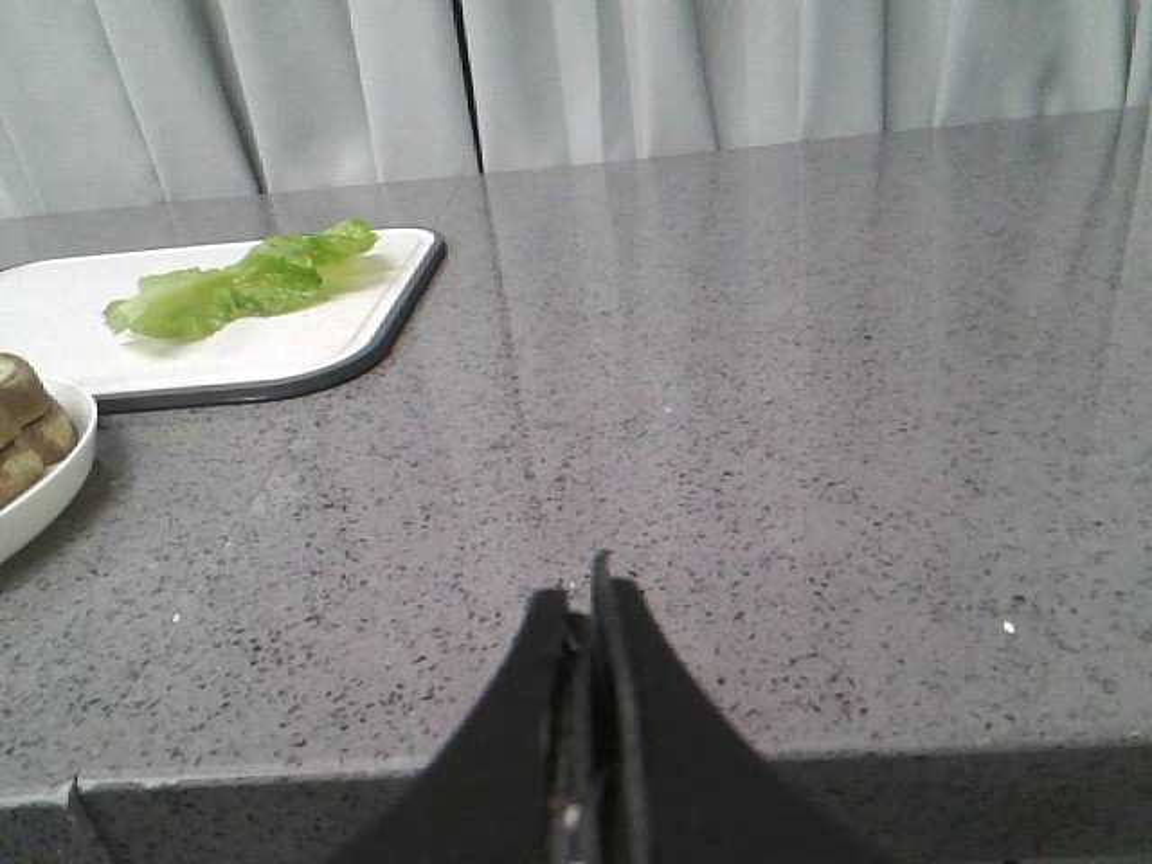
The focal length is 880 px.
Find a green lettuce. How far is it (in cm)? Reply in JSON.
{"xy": [243, 281], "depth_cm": 47.8}
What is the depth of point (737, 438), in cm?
31.6
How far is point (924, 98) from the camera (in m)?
0.73
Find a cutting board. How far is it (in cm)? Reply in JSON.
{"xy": [272, 351], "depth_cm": 42.2}
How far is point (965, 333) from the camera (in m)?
0.37
